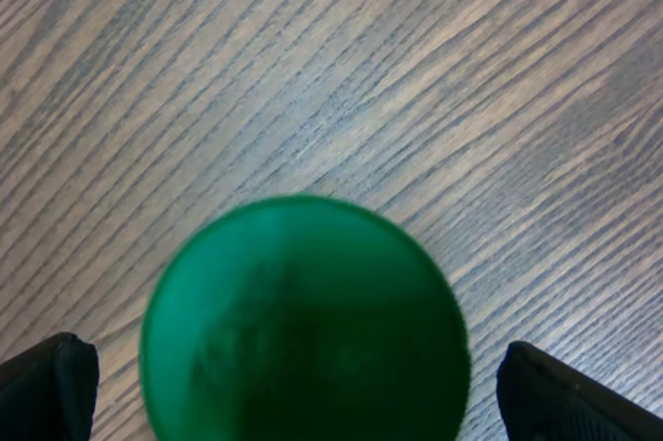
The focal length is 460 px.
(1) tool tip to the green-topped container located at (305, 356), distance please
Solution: Close to 7 millimeters.
